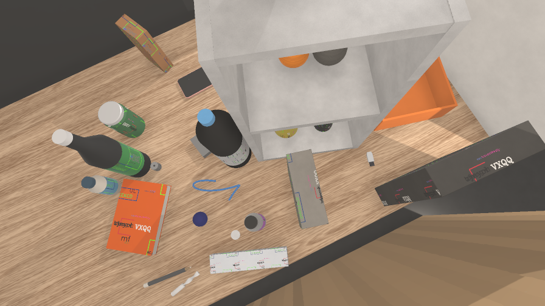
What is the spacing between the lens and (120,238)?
0.79 metres

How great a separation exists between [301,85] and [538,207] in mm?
1612

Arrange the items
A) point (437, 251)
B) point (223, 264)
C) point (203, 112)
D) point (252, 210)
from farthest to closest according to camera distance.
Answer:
point (437, 251)
point (252, 210)
point (223, 264)
point (203, 112)

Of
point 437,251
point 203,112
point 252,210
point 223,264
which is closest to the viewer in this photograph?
point 203,112

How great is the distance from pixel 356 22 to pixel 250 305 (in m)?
1.44

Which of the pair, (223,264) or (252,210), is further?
(252,210)

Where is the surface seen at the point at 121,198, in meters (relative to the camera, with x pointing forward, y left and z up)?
(0.818, 0.420, -0.126)

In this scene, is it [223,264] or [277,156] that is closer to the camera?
[223,264]

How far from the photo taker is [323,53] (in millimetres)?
537

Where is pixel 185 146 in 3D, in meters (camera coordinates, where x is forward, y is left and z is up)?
(0.868, 0.256, 0.021)

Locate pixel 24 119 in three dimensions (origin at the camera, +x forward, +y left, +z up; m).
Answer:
(0.924, 0.780, 0.104)

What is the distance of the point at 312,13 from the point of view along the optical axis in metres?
0.32

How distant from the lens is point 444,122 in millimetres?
830

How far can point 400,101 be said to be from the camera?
849 mm

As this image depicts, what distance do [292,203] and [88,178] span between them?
1.744 ft

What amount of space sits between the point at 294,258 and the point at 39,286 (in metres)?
0.70

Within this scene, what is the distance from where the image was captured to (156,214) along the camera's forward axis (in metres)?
0.80

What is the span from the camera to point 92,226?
2.734ft

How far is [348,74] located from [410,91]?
1.220 ft

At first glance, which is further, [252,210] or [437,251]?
[437,251]

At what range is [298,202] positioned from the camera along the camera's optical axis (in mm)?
591

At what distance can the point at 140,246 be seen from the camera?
30.88 inches

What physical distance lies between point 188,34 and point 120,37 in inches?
8.57
